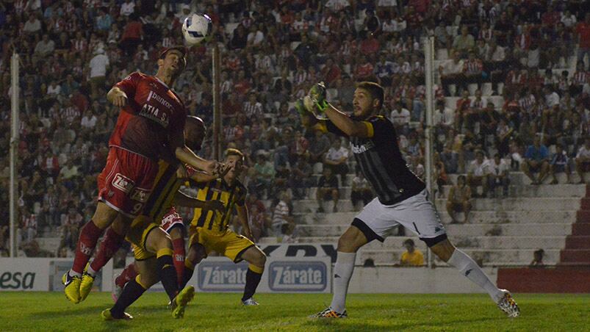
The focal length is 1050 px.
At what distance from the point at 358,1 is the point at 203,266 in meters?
9.86

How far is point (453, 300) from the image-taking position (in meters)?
16.0

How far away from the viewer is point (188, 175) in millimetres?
13062

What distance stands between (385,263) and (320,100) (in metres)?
11.7

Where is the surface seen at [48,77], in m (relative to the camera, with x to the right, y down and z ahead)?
(-5.47, -1.97, 23.28)

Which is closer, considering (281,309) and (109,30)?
(281,309)

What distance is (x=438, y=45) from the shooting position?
23719 millimetres

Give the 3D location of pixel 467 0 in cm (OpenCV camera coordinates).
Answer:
(429, -412, 2600)

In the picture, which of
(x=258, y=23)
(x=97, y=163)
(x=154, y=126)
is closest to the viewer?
(x=154, y=126)

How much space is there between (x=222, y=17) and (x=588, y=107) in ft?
37.3

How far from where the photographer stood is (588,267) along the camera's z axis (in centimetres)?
1930

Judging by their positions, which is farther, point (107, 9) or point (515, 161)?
point (107, 9)

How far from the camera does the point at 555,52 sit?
76.0 ft

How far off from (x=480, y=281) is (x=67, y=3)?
2291 cm

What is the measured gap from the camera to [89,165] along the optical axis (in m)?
22.8

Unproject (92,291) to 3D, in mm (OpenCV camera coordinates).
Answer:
(-4120, 2560, 21266)

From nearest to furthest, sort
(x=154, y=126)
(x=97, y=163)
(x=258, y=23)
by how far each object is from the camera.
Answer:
(x=154, y=126)
(x=97, y=163)
(x=258, y=23)

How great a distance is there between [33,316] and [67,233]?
35.3 feet

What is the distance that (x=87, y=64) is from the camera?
79.8 feet

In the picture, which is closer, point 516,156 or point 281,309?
point 281,309

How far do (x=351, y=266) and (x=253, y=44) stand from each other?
16.8m

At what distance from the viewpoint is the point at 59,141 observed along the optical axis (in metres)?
23.2

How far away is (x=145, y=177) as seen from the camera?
9992 mm
